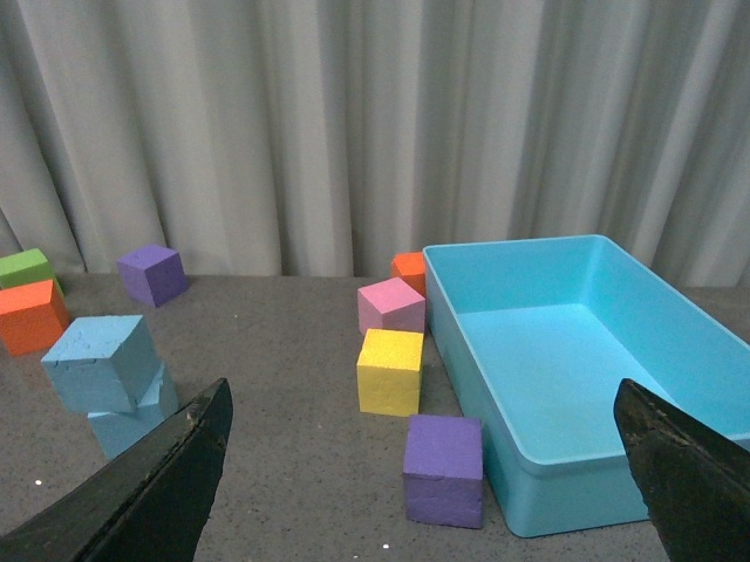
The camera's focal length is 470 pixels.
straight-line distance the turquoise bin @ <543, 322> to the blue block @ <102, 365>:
0.486 m
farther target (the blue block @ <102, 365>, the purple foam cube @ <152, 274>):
the purple foam cube
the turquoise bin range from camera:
0.594 m
